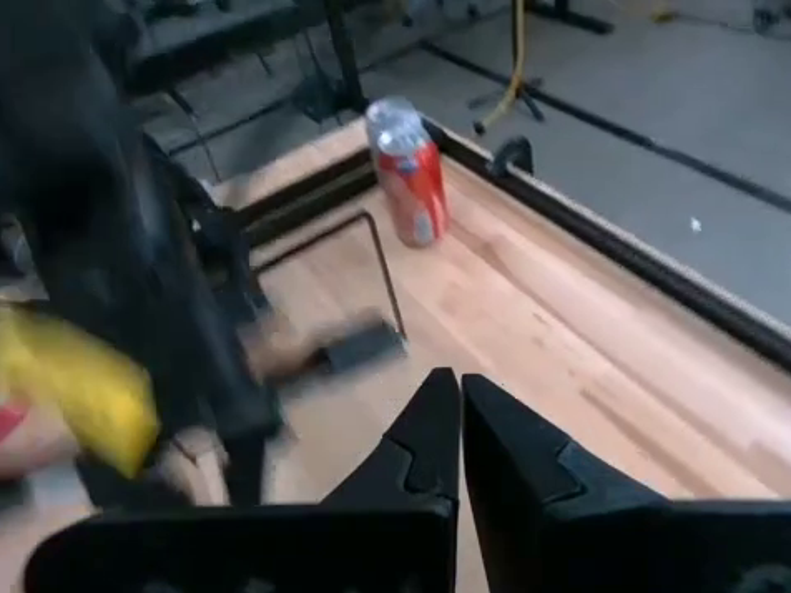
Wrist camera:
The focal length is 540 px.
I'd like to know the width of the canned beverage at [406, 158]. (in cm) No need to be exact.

That'd be about 7 centimetres.

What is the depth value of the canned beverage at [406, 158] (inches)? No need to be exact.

22 inches or so.

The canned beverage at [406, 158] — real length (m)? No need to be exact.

My estimate is 0.18 metres.

